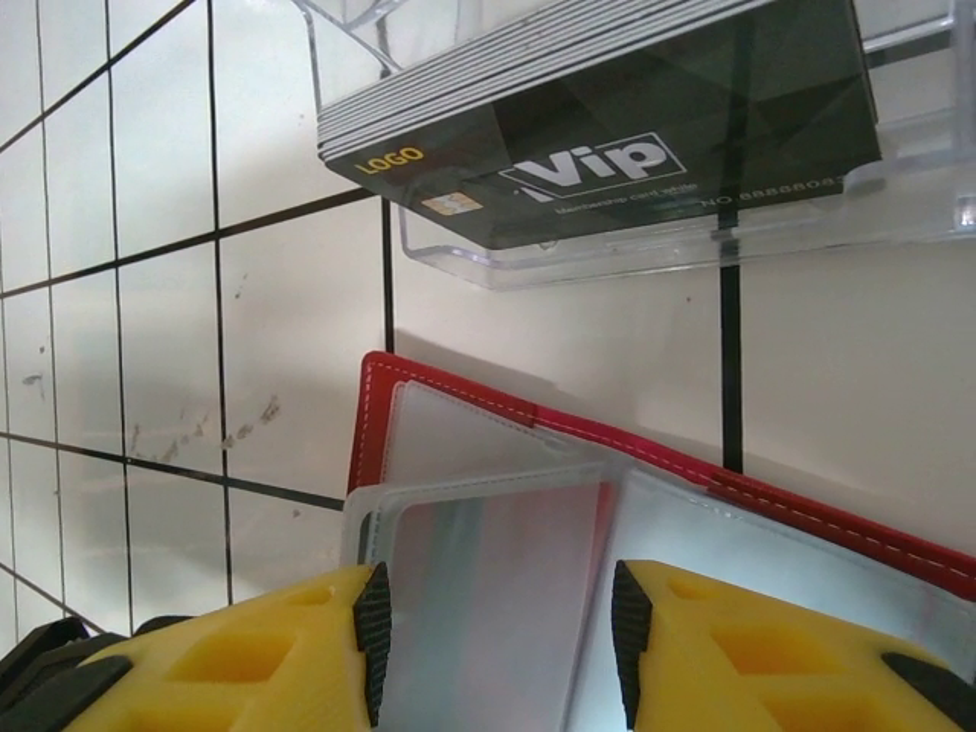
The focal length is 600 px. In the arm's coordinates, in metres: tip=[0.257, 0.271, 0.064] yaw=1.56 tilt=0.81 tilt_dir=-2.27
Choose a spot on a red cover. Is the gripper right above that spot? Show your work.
Red cover: at (947, 568)
Going straight down, the gripper lands at: (633, 534)
Offset right in the image ≈ 0.054 m
Offset up in the image ≈ 0.001 m
Image right, in the arm's axes = (cos(yaw), sin(yaw)) = (cos(1.56), sin(1.56)) = (0.011, 1.000)
Image up, in the arm's axes = (-sin(yaw), cos(yaw)) = (-1.000, 0.011)
Move = offset right · image right + offset up · image up = 0.054 · (0.011, 1.000) + 0.001 · (-1.000, 0.011) = (0.000, 0.054) m
Target = tip + move = (0.257, 0.271) + (0.000, 0.054) = (0.257, 0.325) m
Length of the move = √(0.000² + 0.054²) = 0.054 m
Lined up (within 0.02 m)? 0.054 ≥ 0.02, so no
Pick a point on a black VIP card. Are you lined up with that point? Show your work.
Black VIP card: at (748, 113)
Going straight down, the gripper lands at: (633, 534)
Offset right in the image ≈ 0.034 m
Offset up in the image ≈ 0.069 m
Image right, in the arm's axes = (cos(yaw), sin(yaw)) = (cos(1.56), sin(1.56)) = (0.011, 1.000)
Image up, in the arm's axes = (-sin(yaw), cos(yaw)) = (-1.000, 0.011)
Move = offset right · image right + offset up · image up = 0.034 · (0.011, 1.000) + 0.069 · (-1.000, 0.011) = (-0.069, 0.035) m
Target = tip + move = (0.257, 0.271) + (-0.069, 0.035) = (0.188, 0.306) m
Length of the move = √((-0.069)² + 0.035²) = 0.077 m
Lined up (within 0.02 m)? 0.077 ≥ 0.02, so no
